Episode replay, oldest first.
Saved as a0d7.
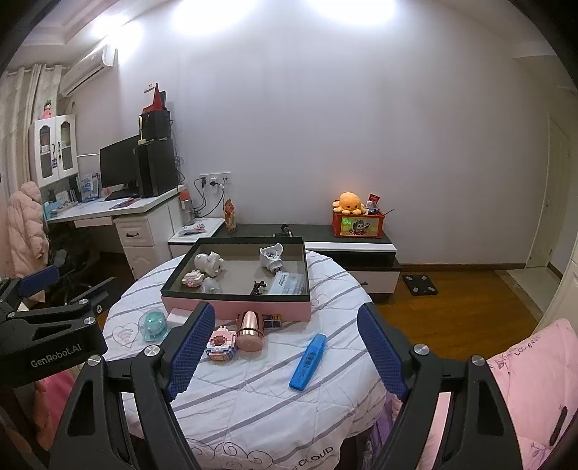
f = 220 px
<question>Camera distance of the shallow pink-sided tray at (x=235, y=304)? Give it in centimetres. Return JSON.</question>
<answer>{"result_cm": 37}</answer>
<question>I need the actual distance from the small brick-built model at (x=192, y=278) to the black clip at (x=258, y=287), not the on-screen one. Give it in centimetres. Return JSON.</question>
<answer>{"result_cm": 15}</answer>
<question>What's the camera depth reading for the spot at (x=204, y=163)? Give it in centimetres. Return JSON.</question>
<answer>{"result_cm": 148}</answer>
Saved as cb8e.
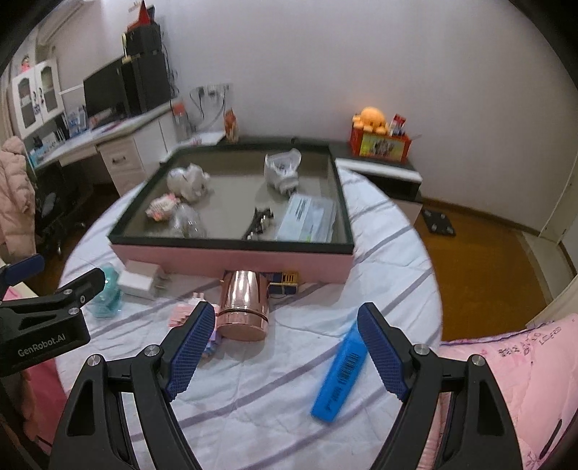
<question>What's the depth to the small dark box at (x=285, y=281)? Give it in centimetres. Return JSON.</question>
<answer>{"result_cm": 22}</answer>
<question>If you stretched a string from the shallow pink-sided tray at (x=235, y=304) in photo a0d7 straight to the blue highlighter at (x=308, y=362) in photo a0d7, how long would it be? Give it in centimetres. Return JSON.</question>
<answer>{"result_cm": 16}</answer>
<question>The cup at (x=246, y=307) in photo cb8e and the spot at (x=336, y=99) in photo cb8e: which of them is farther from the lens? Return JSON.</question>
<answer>{"result": "spot at (x=336, y=99) in photo cb8e"}</answer>
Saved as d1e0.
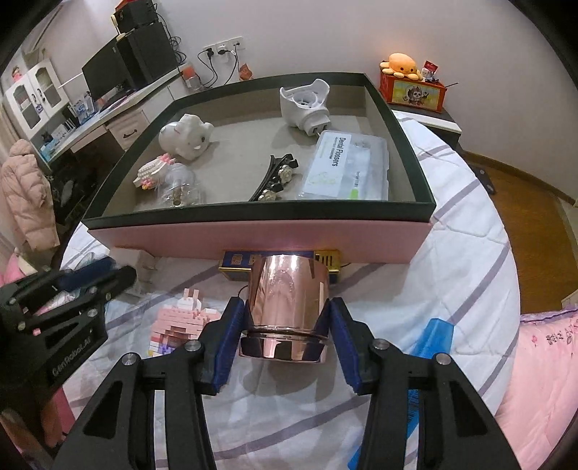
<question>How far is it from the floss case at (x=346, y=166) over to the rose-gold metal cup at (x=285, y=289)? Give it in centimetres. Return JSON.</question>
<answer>{"result_cm": 10}</answer>
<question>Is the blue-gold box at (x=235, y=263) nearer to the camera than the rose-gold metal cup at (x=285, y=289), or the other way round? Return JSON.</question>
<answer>{"result": "rose-gold metal cup"}</answer>
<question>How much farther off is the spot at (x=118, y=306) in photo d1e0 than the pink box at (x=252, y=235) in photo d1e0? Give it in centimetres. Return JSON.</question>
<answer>{"result_cm": 3}</answer>
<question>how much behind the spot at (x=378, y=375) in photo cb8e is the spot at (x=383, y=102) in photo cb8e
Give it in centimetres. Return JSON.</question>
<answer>{"result_cm": 87}</answer>
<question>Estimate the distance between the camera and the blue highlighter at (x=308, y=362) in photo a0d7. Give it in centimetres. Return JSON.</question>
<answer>{"result_cm": 29}</answer>
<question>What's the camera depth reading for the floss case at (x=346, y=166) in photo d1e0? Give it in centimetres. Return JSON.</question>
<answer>{"result_cm": 15}</answer>
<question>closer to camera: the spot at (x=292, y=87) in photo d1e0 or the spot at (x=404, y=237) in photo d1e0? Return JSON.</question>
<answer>{"result": "spot at (x=404, y=237) in photo d1e0"}</answer>
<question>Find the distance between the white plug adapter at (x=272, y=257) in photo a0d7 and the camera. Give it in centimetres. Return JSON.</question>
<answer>{"result_cm": 52}</answer>
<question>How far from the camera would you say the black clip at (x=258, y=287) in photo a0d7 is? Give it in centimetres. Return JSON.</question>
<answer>{"result_cm": 45}</answer>
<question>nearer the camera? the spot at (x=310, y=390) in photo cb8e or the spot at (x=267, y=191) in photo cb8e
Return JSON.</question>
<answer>{"result": "spot at (x=310, y=390) in photo cb8e"}</answer>
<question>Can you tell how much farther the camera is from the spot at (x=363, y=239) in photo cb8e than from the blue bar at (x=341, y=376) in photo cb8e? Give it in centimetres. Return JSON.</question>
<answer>{"result_cm": 12}</answer>
